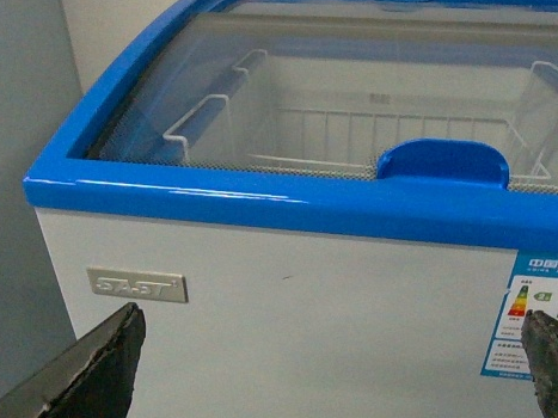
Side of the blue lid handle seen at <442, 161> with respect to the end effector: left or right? right
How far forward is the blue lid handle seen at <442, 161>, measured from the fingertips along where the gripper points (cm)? 18.6 centimetres
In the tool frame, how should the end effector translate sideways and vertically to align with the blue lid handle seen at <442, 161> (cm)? 8.2 centimetres to the right; 4.0 centimetres down
